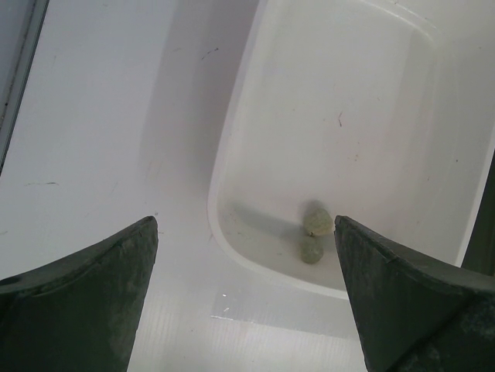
How far must the end effector move forward until its tips are level with the white tray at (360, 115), in centimeters? Reply in plain English.
=> Estimated 22.1 centimeters.
Find the left/right offset of the white tray relative to the tips of the gripper. (in centimeters) Reply in plain English.
=> 13.9 centimeters right, approximately.
